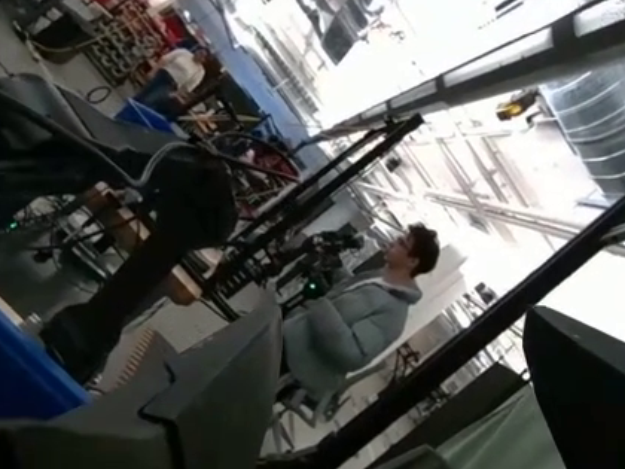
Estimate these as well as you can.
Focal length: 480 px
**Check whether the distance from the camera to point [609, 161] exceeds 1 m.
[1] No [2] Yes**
[2] Yes

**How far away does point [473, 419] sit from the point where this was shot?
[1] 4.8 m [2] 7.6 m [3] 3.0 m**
[3] 3.0 m

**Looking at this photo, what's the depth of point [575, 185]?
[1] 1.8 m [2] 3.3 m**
[2] 3.3 m

